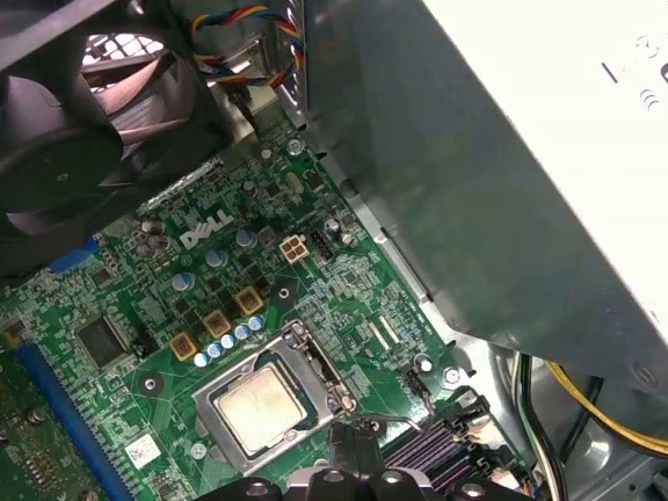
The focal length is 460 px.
point (99, 63) depth (from camera) ... 13.6cm
range to point (370, 94) ... 13.5cm
point (81, 355) compared to point (523, 117), nearer ... Point (523, 117)
viewer distance to point (124, 409) ... 21.0cm
